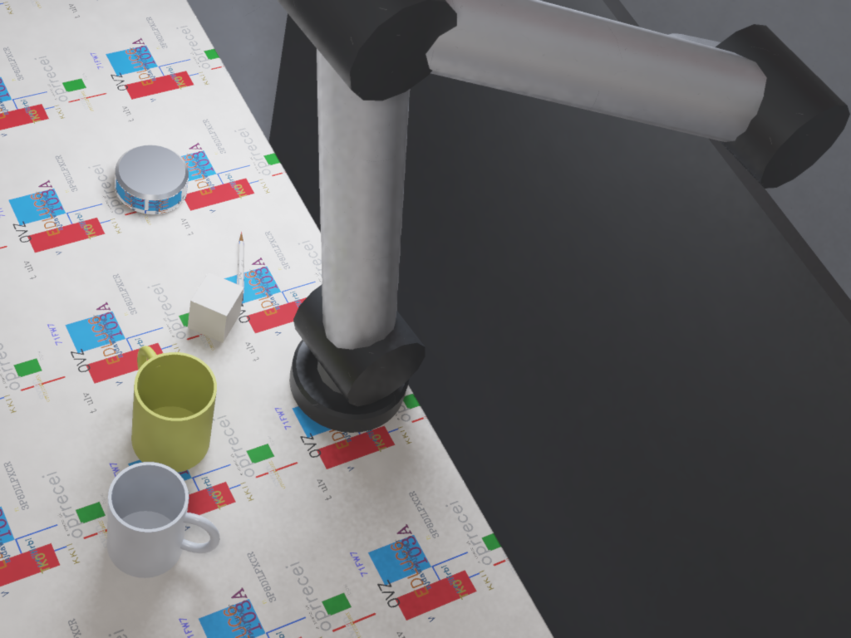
1. Guess how far pixel [422, 353] is from the lens.
~1.58 meters.
2. which one closer to camera, pixel [168, 473] or the pencil @ [240, 262]?
Pixel [168, 473].
3. Need depth of the mug @ [174, 398] from the camera.
~1.58 meters.
4. is pixel [501, 78] more distant from the lens than the can @ [151, 179]
No.
5. I'd like to know which is nearer the camera: pixel [180, 307] or pixel [277, 129].
Pixel [180, 307].
6. Camera distance of pixel [560, 528]?
~2.20 meters.
7. Let me know whether pixel [407, 277] is farther from the camera than 5 meters.
No.
